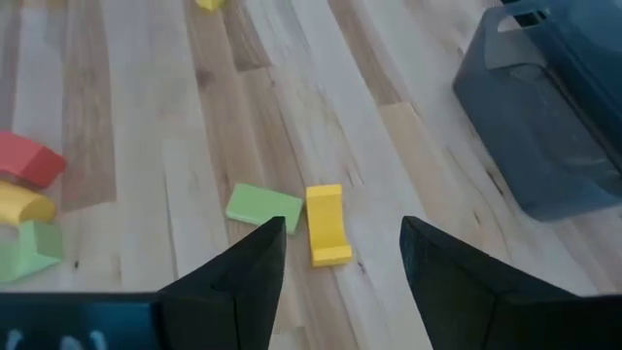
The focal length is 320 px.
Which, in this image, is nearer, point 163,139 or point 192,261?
point 192,261

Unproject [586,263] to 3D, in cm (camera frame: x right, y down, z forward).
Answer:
(23.8, 7.6, 27.4)

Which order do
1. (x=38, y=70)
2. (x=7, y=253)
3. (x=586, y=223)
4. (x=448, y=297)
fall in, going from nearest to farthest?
(x=448, y=297), (x=7, y=253), (x=586, y=223), (x=38, y=70)

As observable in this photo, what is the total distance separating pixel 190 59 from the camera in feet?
1.145

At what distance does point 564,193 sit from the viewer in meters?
0.245

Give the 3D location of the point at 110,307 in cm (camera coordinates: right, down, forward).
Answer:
(-2.4, 1.5, 3.6)

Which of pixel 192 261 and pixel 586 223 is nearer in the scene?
pixel 192 261

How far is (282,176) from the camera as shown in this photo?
11.63 inches

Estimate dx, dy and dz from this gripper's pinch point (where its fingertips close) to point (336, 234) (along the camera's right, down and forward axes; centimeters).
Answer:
(0.6, 2.8, 14.6)

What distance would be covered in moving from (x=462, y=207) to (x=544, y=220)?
0.074 meters

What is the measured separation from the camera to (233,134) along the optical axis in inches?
12.29

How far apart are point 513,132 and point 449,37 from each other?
0.170 metres

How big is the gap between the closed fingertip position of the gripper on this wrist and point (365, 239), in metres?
0.172

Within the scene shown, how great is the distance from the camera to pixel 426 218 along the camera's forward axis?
0.285m

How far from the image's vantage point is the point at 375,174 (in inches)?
11.85

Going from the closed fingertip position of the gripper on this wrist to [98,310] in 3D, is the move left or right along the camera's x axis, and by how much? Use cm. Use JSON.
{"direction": "left", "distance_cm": 3.6}

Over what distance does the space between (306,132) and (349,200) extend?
0.082 metres

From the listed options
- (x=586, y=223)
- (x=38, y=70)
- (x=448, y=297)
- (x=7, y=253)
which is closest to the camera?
(x=448, y=297)

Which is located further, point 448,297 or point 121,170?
point 121,170

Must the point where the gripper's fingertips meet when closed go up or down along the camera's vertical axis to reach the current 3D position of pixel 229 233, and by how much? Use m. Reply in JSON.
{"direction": "down", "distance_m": 0.030}

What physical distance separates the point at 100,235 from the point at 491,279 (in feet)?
0.980

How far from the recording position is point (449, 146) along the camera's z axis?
1.042 feet

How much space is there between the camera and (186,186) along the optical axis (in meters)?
0.287

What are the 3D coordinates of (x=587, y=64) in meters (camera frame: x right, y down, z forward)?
(0.287, -0.120, 0.330)

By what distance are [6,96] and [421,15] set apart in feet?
1.551

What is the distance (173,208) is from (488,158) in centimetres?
30.5

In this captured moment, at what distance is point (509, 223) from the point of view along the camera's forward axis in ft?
0.941
